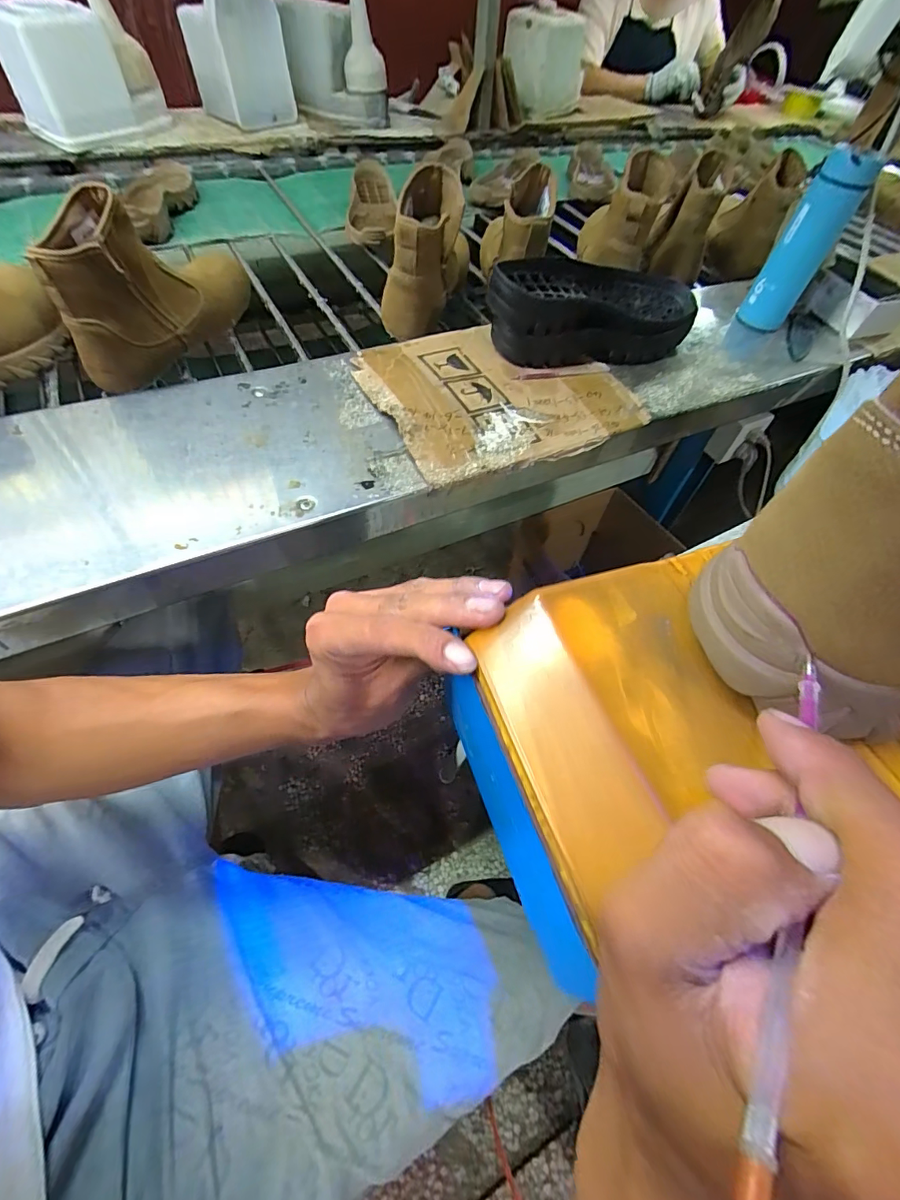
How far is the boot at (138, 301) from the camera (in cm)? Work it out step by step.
Edges: (73, 189), (185, 353)
Real span ≈ 22.8 cm
Apparent span = √((185 - 73)² + (353 - 189)²) = 199 px
Focal length ≈ 470 px
Distance = focal length × real span / apparent span = 470 × 22.8 / 199 = 53.8 cm
